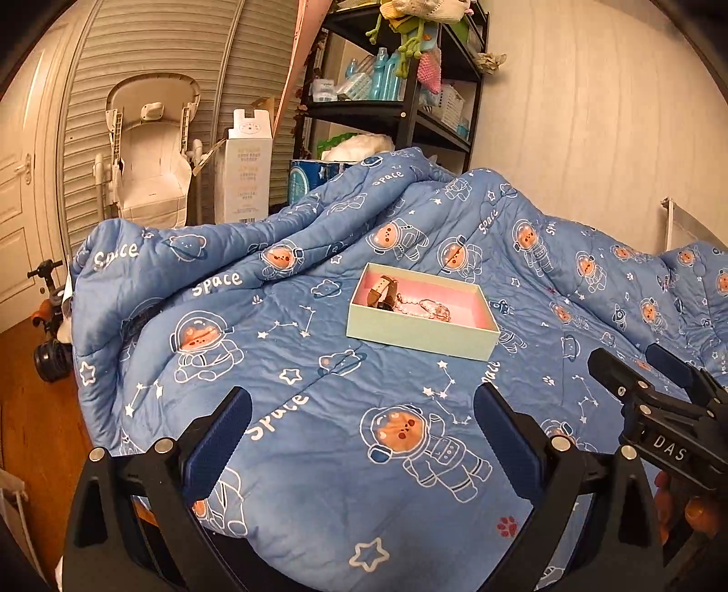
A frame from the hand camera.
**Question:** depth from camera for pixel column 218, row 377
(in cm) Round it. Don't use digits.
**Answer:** Twenty-four centimetres

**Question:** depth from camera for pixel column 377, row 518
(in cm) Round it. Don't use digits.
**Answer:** Sixteen centimetres

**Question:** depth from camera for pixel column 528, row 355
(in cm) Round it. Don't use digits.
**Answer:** Thirty-seven centimetres

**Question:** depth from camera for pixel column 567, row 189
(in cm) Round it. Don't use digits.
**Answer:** One hundred four centimetres

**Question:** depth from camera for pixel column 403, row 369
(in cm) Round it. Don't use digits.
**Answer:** Thirty-two centimetres

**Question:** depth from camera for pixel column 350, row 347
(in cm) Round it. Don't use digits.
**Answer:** Thirty-four centimetres

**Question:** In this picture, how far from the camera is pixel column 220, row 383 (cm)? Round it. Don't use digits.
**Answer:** Twenty-four centimetres

